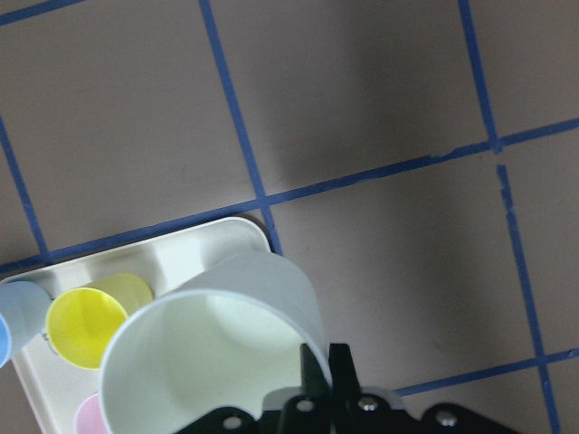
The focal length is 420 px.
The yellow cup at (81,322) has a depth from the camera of 40.4 cm.
